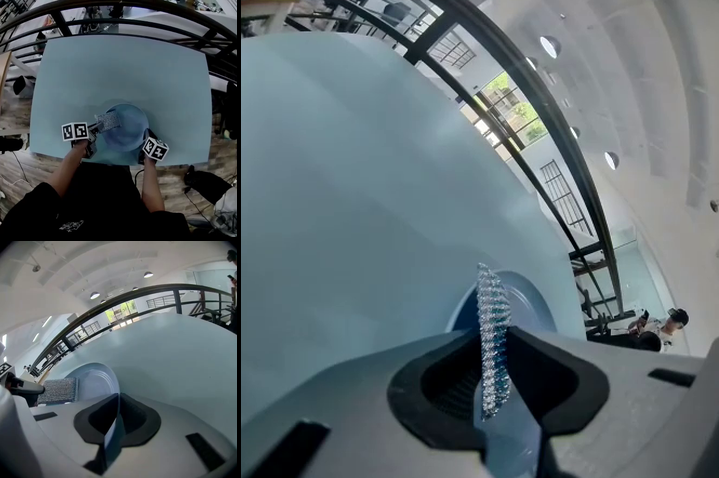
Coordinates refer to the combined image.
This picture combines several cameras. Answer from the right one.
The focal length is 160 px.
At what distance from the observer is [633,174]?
3.692 metres

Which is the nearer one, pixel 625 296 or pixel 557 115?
pixel 557 115

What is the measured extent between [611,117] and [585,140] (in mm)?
1894

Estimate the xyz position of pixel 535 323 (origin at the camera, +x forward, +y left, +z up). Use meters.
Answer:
(0.235, -0.089, -0.138)

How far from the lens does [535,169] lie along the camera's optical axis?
6900 millimetres

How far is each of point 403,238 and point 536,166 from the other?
788.6 cm

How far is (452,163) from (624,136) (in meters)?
6.217

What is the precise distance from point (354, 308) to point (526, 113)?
7245 mm

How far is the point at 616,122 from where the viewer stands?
11.123 ft

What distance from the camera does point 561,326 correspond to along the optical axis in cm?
37.9

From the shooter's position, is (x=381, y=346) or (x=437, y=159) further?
(x=437, y=159)

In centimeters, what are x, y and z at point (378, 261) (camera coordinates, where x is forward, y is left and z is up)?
(12.0, 8.1, -1.7)

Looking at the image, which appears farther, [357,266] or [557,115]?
[557,115]

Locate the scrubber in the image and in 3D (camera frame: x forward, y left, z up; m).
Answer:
(493, 337), at (0.089, -0.008, -0.060)

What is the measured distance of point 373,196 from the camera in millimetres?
138

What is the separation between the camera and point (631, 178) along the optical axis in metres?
3.709

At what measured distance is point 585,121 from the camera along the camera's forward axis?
15.041 feet

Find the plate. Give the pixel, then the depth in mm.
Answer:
(522,292), 227 mm

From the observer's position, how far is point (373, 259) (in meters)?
0.117
